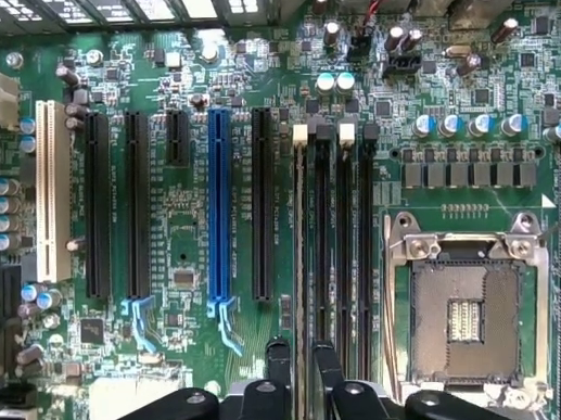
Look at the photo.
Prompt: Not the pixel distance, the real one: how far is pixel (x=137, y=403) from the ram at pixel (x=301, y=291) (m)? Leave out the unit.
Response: 0.10

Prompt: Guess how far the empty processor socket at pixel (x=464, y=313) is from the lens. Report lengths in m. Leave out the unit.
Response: 0.20

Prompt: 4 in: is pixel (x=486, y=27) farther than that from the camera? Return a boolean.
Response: True

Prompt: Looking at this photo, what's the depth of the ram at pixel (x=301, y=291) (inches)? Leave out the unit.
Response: 8

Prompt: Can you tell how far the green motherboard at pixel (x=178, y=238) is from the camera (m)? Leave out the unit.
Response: 0.21

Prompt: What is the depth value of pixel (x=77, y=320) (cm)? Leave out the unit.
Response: 21

